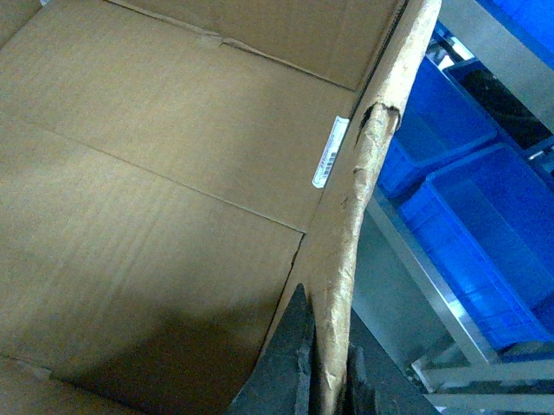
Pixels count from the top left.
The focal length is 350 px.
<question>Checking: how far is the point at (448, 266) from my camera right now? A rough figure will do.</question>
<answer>32 inches</answer>
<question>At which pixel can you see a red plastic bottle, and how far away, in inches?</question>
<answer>I can't answer that: there isn't a red plastic bottle in the photo.</answer>
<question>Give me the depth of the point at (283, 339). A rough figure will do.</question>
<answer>3 inches</answer>
